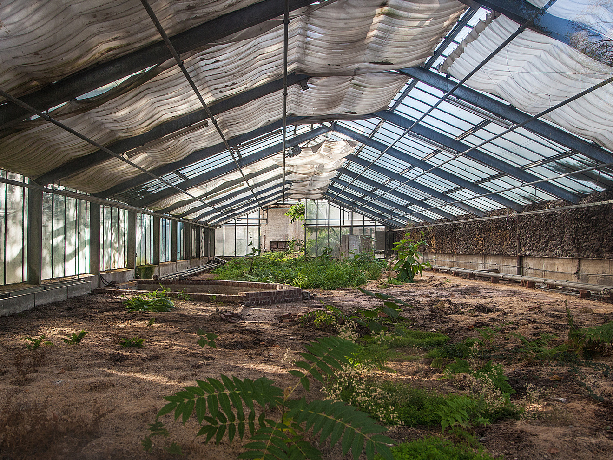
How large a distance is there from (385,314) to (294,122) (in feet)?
28.7

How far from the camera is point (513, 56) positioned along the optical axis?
8662mm

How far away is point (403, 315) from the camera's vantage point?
931cm

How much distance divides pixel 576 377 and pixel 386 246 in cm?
3223

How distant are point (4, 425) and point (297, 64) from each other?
8463mm

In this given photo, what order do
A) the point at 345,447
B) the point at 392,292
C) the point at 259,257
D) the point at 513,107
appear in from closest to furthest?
the point at 345,447 → the point at 513,107 → the point at 392,292 → the point at 259,257

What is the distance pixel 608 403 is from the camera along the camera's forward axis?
11.7 ft

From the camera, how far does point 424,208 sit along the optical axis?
27834 millimetres

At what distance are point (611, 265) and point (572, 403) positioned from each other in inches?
467

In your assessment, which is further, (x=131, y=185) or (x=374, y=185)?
(x=374, y=185)

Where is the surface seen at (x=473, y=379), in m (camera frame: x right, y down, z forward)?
(1.66, 1.49, 3.87)

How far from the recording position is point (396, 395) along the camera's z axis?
11.4 ft

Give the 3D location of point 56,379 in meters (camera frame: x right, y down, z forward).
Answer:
(-2.59, 1.55, 3.71)

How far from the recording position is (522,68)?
8.92 metres

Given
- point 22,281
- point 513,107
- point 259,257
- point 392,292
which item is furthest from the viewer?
point 259,257

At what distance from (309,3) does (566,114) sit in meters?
7.22

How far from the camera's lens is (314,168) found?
1804 cm

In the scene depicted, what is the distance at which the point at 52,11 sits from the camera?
447 cm

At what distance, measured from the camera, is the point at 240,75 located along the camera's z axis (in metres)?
8.13

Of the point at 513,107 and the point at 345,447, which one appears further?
the point at 513,107

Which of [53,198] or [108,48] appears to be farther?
[53,198]

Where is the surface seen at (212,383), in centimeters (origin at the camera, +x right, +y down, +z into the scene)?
(-56, 91, 219)

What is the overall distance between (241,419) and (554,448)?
7.49ft
